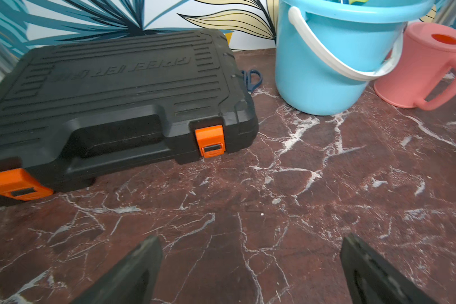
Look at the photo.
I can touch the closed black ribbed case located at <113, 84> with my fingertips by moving 0.208 m left, 0.023 m up and 0.224 m forward.
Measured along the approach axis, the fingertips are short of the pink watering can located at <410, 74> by 0.290 m.
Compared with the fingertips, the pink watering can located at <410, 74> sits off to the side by 0.291 m right.
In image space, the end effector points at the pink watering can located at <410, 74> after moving up.
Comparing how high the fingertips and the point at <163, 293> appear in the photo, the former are higher.
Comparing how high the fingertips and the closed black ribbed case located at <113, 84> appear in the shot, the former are lower.
